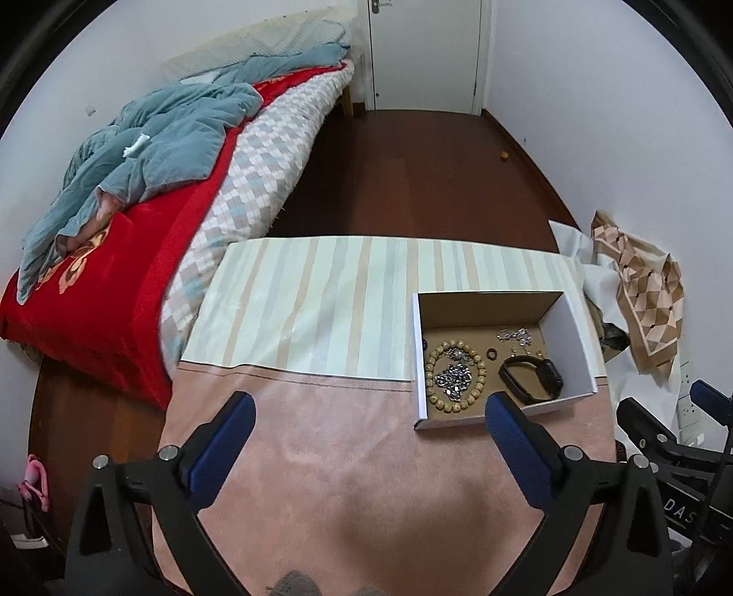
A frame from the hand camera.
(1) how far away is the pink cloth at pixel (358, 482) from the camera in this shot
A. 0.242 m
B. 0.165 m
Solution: A.
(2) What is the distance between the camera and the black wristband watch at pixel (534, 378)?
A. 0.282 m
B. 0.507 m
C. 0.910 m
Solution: A.
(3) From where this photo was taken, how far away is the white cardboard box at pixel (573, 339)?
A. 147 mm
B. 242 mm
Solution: B.
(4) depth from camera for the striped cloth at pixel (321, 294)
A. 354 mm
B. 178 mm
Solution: A.
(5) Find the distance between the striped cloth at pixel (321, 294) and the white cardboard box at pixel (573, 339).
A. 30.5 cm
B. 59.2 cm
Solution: A.
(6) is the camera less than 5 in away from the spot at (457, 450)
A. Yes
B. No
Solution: B.
